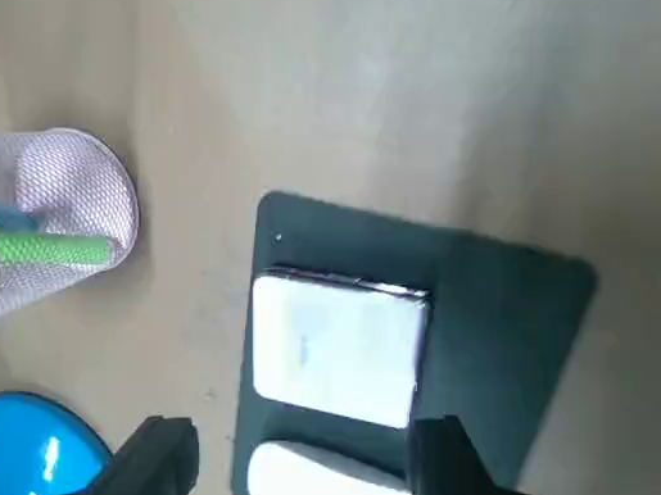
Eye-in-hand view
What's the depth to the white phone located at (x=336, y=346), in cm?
Close to 24.7cm.
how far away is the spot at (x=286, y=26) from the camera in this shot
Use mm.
226mm from the camera.
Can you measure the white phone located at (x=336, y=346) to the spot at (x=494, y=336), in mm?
Close to 77mm.
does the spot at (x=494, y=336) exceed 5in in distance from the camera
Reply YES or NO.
YES
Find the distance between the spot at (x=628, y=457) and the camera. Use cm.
Roughly 23.6cm.
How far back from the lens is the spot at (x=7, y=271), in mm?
Roughly 217mm from the viewpoint.
